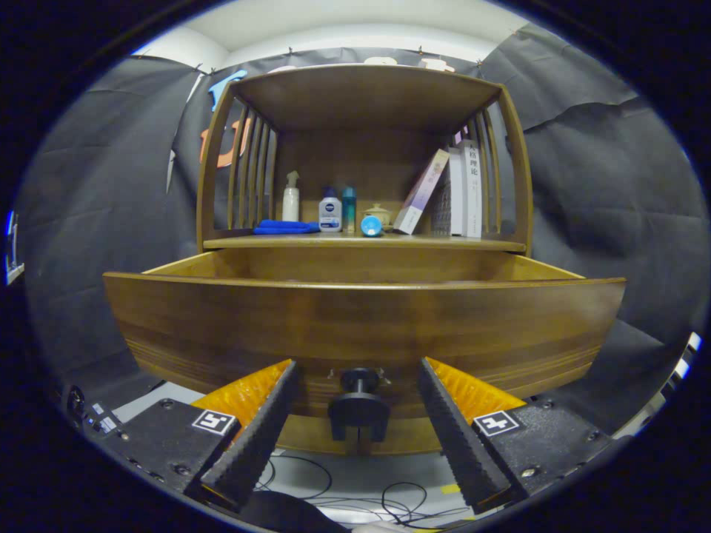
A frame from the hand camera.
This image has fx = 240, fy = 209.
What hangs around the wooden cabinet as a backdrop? Dark fabric sheets hang behind the cabinet and on both sides of it.
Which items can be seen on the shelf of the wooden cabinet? The shelf holds a blue cloth, a white spray bottle, a white bottle with a dark blue cap, a teal bottle, a round blue item, a small lidded pot, and several books or boxes.
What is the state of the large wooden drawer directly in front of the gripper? Pulled open
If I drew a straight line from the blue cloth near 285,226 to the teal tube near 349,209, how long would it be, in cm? ~19.7 centimetres
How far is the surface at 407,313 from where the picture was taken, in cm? ~13.4 centimetres
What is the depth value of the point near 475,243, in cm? ~31.6 centimetres
